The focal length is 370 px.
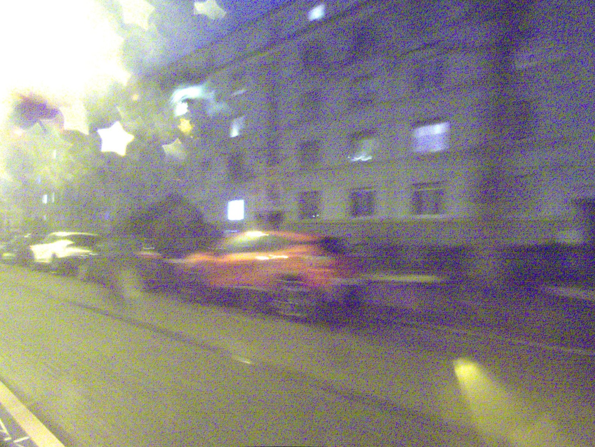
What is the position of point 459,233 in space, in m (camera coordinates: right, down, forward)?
(7.31, 0.44, 16.99)

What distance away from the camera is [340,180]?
21089 mm

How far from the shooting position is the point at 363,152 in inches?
979

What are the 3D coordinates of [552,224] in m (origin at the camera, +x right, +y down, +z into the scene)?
(9.98, 0.04, 14.90)

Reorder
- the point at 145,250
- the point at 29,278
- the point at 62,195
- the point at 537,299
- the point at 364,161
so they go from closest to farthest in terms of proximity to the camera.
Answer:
1. the point at 537,299
2. the point at 145,250
3. the point at 29,278
4. the point at 364,161
5. the point at 62,195

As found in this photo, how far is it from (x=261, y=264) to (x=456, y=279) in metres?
5.66

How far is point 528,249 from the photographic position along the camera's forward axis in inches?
365

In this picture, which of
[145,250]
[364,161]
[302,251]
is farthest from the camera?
[364,161]

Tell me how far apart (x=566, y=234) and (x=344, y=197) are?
10046mm

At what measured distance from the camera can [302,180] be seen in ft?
74.8

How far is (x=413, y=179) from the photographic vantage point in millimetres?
18420

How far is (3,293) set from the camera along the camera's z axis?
336 inches

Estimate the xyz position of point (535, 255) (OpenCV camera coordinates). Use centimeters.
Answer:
(573, 75, 915)

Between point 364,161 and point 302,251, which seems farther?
point 364,161

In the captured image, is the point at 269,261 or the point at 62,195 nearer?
the point at 269,261

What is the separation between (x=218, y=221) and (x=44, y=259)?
14772 millimetres

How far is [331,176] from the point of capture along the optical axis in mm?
21455

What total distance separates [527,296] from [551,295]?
52cm

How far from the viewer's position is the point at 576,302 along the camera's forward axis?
818 centimetres

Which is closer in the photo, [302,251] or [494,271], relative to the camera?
[302,251]

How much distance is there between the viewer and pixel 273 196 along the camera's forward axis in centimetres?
2489

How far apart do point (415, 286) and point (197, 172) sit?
75.6 feet

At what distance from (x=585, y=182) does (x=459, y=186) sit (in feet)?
14.6
